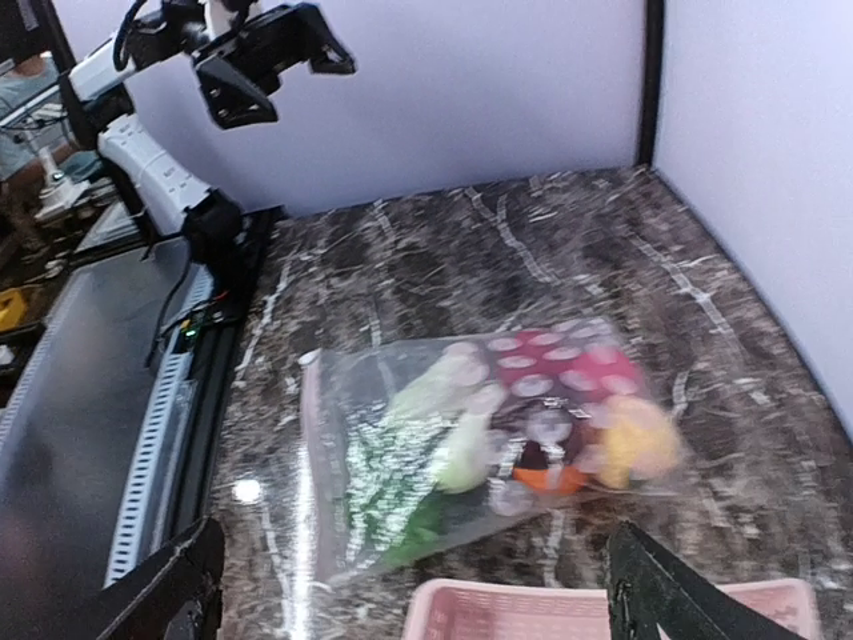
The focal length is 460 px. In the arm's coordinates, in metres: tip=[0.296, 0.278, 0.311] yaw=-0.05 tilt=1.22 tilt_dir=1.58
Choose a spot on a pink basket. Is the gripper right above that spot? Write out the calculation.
Pink basket: at (451, 610)
Spot straight below the gripper: below the picture
Gap right in the picture ≈ -0.012 m
Gap up in the picture ≈ 0.024 m
Picture right, in the arm's axes = (cos(yaw), sin(yaw)) = (cos(-0.05), sin(-0.05)) = (0.999, -0.050)
Picture up, in the arm's axes = (-sin(yaw), cos(yaw)) = (0.050, 0.999)
Move = gap right × picture right + gap up × picture up = -0.012 × (0.999, -0.050) + 0.024 × (0.050, 0.999) = (-0.011, 0.025) m
Goal = tip + move = (0.296, 0.278) + (-0.011, 0.025) = (0.285, 0.303) m
Distance to move = √((-0.011)² + 0.025²) = 0.027 m
Lined up (within 0.02 m)? 0.027 ≥ 0.02, so no
